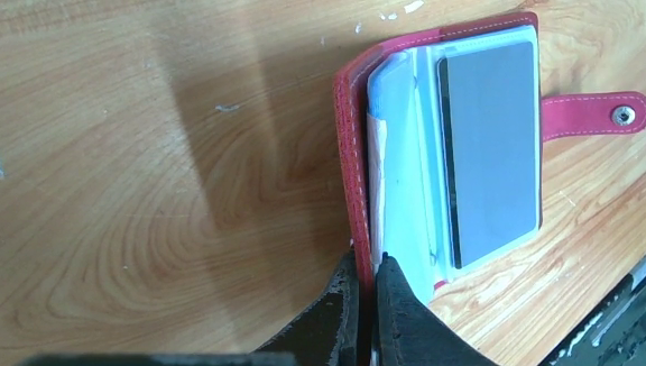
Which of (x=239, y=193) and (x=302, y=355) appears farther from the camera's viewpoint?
(x=239, y=193)

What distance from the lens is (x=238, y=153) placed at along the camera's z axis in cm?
14.7

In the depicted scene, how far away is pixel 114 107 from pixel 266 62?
0.043 metres

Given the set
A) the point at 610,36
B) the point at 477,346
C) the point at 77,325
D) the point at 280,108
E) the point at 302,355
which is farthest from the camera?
the point at 610,36

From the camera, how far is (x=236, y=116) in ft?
0.473

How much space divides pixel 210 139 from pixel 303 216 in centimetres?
4.0

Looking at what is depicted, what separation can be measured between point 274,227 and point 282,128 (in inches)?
1.23

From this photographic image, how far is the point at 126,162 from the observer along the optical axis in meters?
0.130

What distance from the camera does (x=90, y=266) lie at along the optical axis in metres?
0.129

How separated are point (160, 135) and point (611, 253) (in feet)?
0.968

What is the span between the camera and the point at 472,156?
0.176 m

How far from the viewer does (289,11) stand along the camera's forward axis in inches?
5.83

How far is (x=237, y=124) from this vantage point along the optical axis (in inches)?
5.70

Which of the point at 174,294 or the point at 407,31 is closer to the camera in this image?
the point at 174,294

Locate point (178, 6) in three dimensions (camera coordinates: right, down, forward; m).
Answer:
(-0.037, -0.045, 0.131)

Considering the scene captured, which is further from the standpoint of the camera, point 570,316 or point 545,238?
point 570,316

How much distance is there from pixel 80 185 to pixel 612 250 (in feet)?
1.024

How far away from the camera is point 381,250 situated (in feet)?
0.429

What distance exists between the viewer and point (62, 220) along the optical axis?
12.4 cm

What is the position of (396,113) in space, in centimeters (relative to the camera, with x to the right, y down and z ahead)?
(2.2, -2.0, 14.4)

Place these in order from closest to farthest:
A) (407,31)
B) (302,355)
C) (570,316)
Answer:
1. (302,355)
2. (407,31)
3. (570,316)

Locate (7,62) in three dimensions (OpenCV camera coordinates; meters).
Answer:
(-0.068, -0.026, 0.114)

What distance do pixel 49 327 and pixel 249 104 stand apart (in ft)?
0.255
